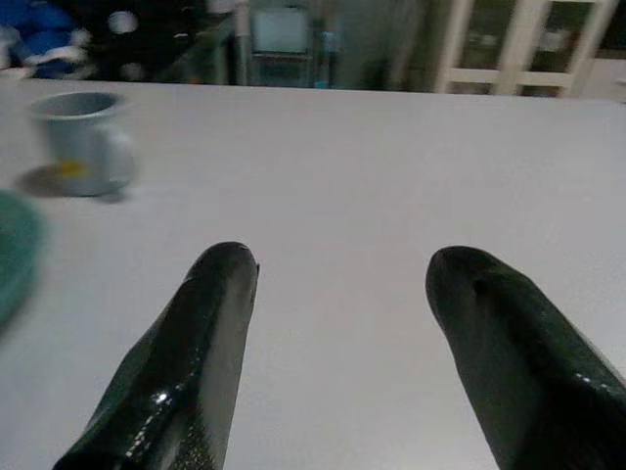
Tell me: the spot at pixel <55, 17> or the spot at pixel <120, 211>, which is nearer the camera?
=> It looks like the spot at pixel <120, 211> is nearer.
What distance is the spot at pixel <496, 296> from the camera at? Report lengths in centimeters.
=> Somewhere near 7.4 cm.
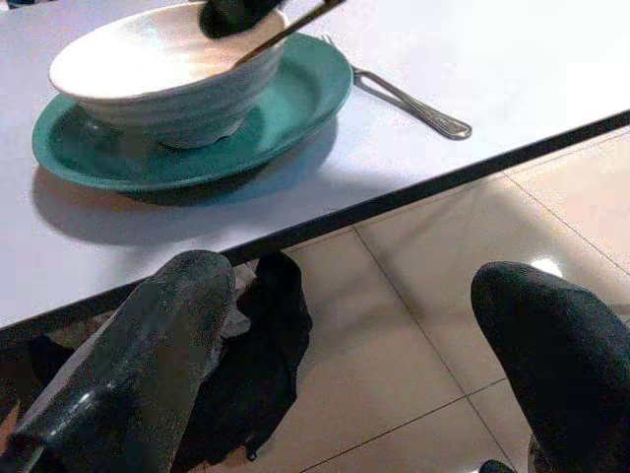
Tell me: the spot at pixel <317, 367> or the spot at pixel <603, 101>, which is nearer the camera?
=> It looks like the spot at pixel <603, 101> is nearer.
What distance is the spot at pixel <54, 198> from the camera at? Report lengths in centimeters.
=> Somewhere near 24.6 cm.
